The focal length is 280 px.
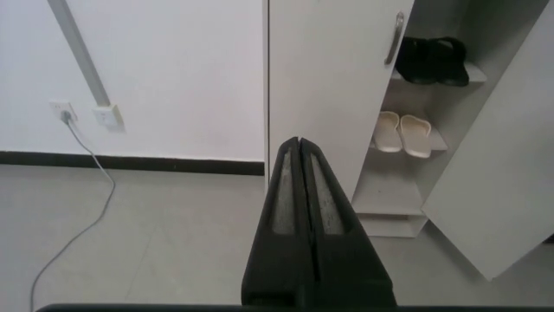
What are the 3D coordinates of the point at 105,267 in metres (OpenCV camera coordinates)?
(-0.579, 0.366, 0.957)

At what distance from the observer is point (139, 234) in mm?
1048

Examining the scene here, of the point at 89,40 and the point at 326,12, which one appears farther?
the point at 89,40

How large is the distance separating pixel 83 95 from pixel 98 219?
471 millimetres

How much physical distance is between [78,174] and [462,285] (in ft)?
5.184

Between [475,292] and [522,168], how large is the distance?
0.528 metres

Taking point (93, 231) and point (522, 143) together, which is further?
point (93, 231)

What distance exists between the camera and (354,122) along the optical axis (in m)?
0.704

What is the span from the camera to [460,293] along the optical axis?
3.028ft

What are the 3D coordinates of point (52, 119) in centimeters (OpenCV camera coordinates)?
(-88.1, -16.3, 110.8)

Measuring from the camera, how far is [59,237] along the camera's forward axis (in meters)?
1.035

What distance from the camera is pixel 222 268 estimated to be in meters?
0.967

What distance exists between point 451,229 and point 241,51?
0.850 metres

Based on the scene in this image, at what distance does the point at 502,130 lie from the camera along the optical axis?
65.0 centimetres

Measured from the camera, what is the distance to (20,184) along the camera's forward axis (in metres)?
1.203

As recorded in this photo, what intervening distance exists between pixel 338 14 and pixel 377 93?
0.203 meters

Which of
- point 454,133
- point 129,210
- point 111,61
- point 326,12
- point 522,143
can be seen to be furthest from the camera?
point 129,210

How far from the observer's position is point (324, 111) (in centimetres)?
68.3

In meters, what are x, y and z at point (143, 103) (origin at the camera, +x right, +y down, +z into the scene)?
(-0.487, -0.209, 1.042)

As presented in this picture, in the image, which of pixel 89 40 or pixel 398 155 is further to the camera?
pixel 398 155

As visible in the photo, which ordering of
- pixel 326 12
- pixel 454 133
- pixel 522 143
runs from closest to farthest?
pixel 326 12
pixel 522 143
pixel 454 133

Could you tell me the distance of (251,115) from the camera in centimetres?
106.1

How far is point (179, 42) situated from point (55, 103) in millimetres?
573
